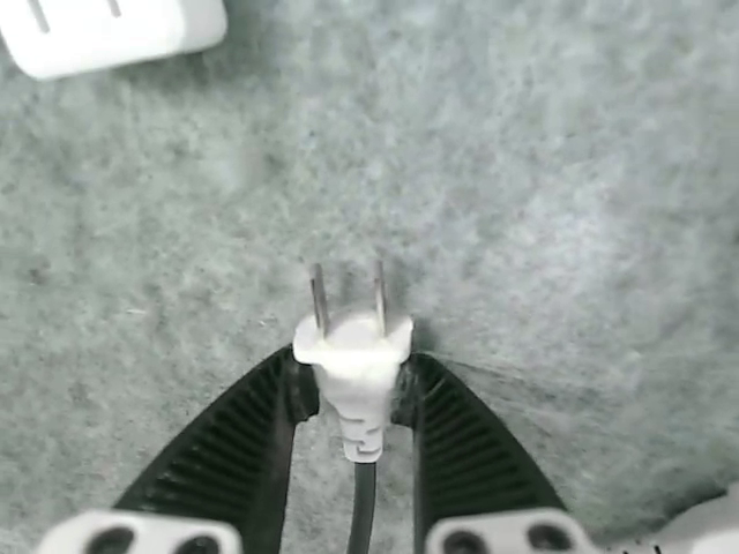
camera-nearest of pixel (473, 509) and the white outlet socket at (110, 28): pixel (473, 509)
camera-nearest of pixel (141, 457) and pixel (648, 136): pixel (648, 136)
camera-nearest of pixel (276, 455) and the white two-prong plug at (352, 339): pixel (276, 455)
